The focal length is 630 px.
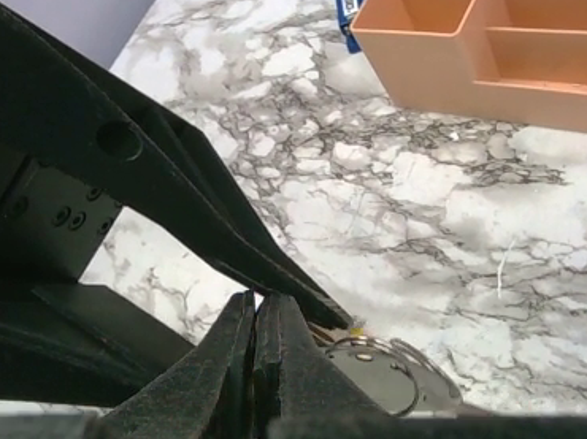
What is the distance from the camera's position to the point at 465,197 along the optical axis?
432 millimetres

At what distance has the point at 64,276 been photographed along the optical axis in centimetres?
18.2

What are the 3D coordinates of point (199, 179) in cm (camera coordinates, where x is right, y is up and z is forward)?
(-2.5, 1.0, 16.3)

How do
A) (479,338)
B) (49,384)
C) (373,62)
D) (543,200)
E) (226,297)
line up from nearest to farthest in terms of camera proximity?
(49,384), (479,338), (543,200), (373,62), (226,297)

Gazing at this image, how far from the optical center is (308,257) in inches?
18.52

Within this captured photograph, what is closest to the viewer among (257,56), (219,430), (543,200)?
(219,430)

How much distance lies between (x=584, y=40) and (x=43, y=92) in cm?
35.7

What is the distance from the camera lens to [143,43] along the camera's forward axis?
0.74 meters

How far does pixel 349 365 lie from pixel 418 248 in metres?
0.27

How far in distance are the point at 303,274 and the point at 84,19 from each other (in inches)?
27.54

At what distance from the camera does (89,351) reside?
5.53 inches

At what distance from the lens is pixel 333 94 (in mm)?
544

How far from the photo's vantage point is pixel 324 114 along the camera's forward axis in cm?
53.7

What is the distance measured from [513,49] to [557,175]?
8.9 centimetres

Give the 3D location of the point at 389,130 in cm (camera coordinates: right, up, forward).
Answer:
(7.6, 7.0, 49.4)

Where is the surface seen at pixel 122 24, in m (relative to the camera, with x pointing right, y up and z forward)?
(-0.218, 0.249, 0.800)

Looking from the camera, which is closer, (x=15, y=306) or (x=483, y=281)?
(x=15, y=306)

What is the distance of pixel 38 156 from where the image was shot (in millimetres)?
118

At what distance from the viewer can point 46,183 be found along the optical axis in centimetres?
15.5

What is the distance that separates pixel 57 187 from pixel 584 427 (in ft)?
0.48

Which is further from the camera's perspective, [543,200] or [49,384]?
[543,200]

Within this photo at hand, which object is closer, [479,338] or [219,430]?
[219,430]

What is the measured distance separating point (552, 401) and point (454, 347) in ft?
0.21
